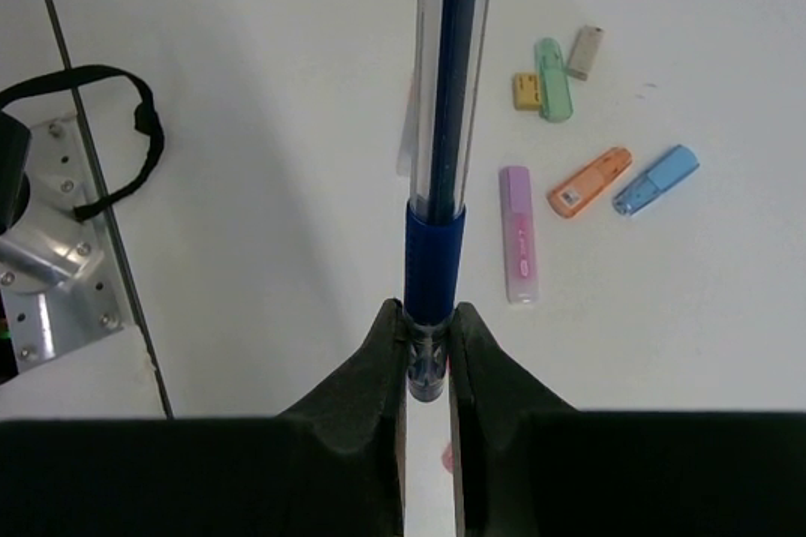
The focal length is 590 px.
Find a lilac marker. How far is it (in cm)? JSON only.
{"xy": [515, 177], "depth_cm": 49.7}
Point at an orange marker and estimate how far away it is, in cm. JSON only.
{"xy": [578, 189], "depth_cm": 49.5}
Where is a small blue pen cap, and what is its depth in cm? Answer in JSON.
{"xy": [679, 162], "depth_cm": 50.6}
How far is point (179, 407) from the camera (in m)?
0.44
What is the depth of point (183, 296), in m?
0.47
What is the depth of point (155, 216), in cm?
48.7
